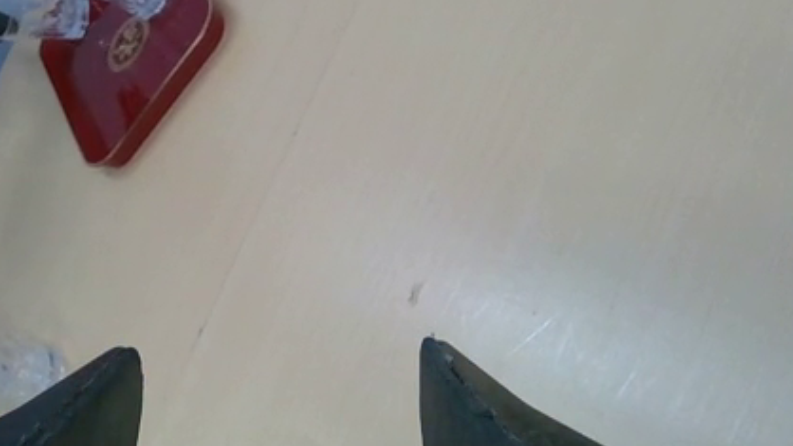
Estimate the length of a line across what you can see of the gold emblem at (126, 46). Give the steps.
True size: about 5.2 cm
Edge pixels: (114, 71), (140, 19)
Apparent size = sqrt((140 - 114)^2 + (71 - 19)^2) = 58 px
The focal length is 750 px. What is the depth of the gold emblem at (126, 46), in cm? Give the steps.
Depth = focal length * true size / apparent size = 750 * 5.2 / 58 = 67.2 cm
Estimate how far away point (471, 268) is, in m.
0.365
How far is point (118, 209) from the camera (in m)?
0.592
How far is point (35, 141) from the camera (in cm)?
73.1
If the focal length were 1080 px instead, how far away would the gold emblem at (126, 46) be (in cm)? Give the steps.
Depth = focal length * true size / apparent size = 1080 * 5.2 / 58 = 96.8 cm
